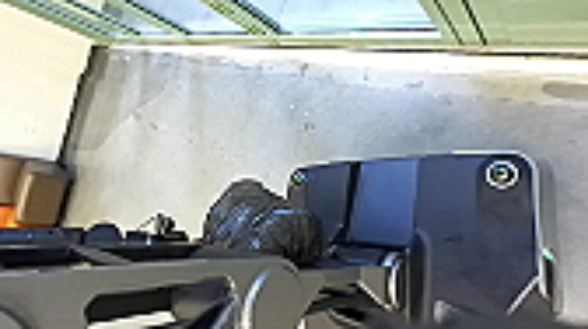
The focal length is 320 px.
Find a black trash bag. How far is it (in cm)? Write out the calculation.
Pixel: (253, 222)
Endpoints: (211, 208), (321, 230)
Size in pixels = sqrt((321 - 211)^2 + (230 - 208)^2) = 112 px
Real size ≈ 25.3 cm
Distance from the camera = focal length * real size / size in pixels = 320 * 25.3 / 112 = 72.3 cm
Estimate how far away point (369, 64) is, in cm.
115.0
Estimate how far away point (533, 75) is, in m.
0.811
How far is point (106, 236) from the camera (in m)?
0.572
